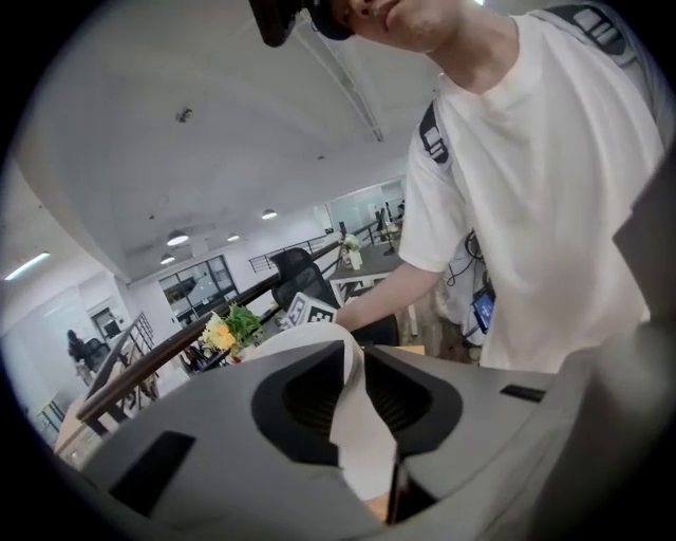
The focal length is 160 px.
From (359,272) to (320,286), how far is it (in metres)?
0.45

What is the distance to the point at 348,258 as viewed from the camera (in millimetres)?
1651

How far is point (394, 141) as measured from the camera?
371.4 cm

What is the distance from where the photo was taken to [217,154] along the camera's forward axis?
7.373ft

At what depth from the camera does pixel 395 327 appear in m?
1.06

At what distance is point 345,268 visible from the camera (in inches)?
65.89

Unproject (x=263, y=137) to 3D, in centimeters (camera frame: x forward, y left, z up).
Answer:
(246.1, 174.6, 258.3)

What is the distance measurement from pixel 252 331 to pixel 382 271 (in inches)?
42.13

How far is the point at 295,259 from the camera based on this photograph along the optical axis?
3.324 feet

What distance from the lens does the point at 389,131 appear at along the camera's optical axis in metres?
3.43

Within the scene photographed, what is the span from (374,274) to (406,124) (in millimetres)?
4289

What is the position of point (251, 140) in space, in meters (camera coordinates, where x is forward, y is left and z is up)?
(2.372, 1.952, 2.502)

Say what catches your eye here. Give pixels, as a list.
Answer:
- lamp [355,423]

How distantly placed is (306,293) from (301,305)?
779mm

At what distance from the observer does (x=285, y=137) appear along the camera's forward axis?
275.0cm
